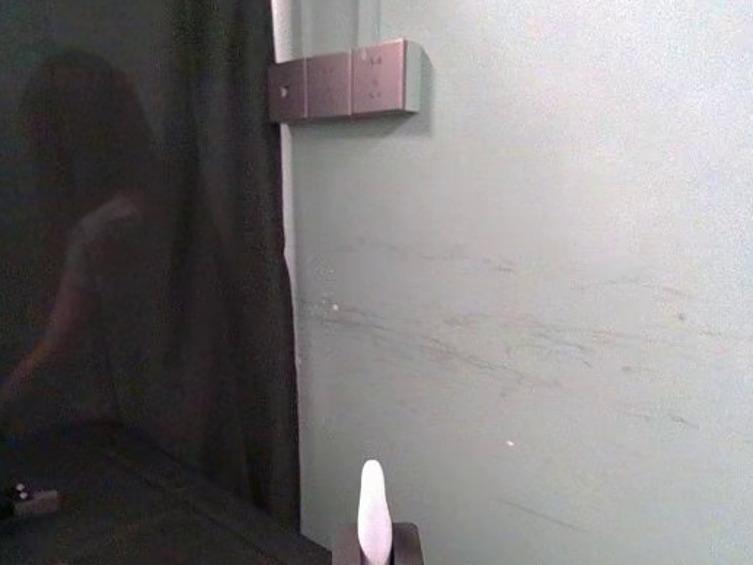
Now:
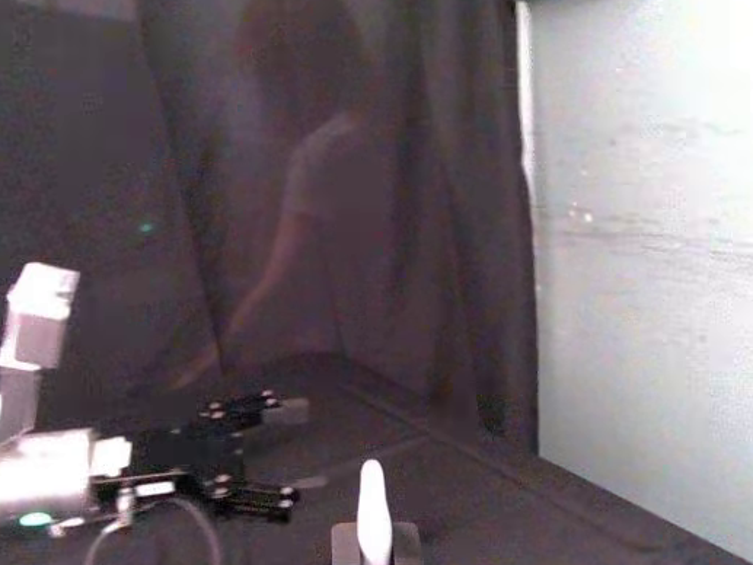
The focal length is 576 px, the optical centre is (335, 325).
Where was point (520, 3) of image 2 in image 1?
[283, 126]
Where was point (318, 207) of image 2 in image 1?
[96, 283]
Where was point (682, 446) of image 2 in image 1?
[404, 498]
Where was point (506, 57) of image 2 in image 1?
[273, 166]
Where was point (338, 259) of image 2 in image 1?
[115, 332]
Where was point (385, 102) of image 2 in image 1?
[164, 193]
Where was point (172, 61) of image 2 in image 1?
out of view
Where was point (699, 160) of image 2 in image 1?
[411, 275]
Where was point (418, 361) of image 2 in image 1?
[192, 426]
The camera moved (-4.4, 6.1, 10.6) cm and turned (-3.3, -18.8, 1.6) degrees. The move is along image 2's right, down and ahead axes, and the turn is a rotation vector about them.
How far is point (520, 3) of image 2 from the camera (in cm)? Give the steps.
In image 1: (283, 126)
Lens distortion: small
Corrected for the turn = (283, 126) rotated by (3.3, 18.8, -1.6) degrees = (469, 82)
Disparity in y = 82 - 3 = 79 px
Pixels from centre = 82 - 325 = -243 px
Depth = (focal length * move down - pixels from centre * move ahead) / disparity = (576 * 6.1 - (-243) * 10.6) / 79 = (3513.6 - (-2575.8)) / 79 = 6089.4 / 79 = 77.1 cm
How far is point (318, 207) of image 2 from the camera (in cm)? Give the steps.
In image 1: (96, 283)
Lens distortion: small
Corrected for the turn = (96, 283) rotated by (3.3, 18.8, -1.6) degrees = (295, 257)
Disparity in y = 257 - 207 = 50 px
Pixels from centre = 257 - 325 = -68 px
Depth = (focal length * move down - pixels from centre * move ahead) / disparity = (576 * 6.1 - (-68) * 10.6) / 50 = (3513.6 - (-720.8)) / 50 = 4234.4 / 50 = 84.7 cm
